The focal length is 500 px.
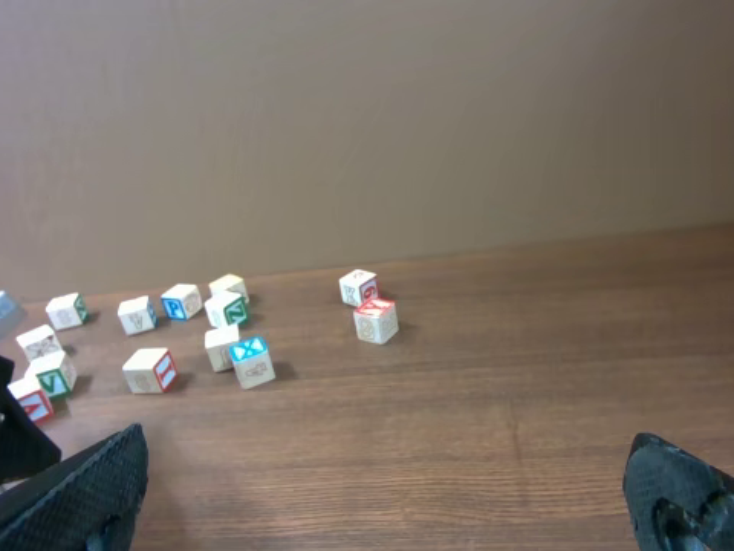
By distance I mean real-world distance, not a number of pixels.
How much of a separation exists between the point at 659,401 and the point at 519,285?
20.4 cm

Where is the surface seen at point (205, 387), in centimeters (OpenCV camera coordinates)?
(-14.3, 10.0, 44.8)

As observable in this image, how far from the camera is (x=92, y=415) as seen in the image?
43.7 centimetres

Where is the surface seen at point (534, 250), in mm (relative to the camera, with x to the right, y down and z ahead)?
(205, -31, 598)

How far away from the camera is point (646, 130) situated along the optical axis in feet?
1.793

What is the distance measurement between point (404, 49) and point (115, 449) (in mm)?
523

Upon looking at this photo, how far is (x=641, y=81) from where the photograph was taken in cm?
52.4

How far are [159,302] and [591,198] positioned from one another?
1.793 feet

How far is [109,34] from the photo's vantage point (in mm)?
537

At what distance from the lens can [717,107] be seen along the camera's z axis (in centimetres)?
53.0

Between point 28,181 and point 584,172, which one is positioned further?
point 28,181

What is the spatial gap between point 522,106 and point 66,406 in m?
0.546

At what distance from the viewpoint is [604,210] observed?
592 millimetres

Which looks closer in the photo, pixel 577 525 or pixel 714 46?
pixel 577 525

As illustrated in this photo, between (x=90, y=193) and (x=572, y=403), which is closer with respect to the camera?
(x=572, y=403)

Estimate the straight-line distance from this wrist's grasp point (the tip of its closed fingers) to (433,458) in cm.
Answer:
25.7

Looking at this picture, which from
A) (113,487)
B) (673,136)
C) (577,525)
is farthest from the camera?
(673,136)

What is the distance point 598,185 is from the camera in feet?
1.900

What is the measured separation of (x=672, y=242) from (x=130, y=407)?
59.3cm

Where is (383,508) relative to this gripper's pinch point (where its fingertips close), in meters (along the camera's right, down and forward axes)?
(0.007, 0.108, 0.209)

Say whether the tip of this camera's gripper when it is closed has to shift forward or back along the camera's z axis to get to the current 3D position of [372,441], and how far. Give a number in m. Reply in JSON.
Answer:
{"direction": "forward", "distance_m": 0.261}

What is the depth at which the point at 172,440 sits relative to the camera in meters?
0.393

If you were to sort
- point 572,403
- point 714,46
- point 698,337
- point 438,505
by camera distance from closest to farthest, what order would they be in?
point 438,505, point 572,403, point 698,337, point 714,46

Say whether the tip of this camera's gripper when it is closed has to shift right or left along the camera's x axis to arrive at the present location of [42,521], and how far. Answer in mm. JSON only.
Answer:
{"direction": "left", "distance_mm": 48}

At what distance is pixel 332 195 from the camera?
0.605 m

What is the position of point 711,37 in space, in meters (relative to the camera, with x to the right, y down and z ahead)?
(0.362, -0.250, 0.500)

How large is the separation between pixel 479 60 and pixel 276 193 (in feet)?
0.913
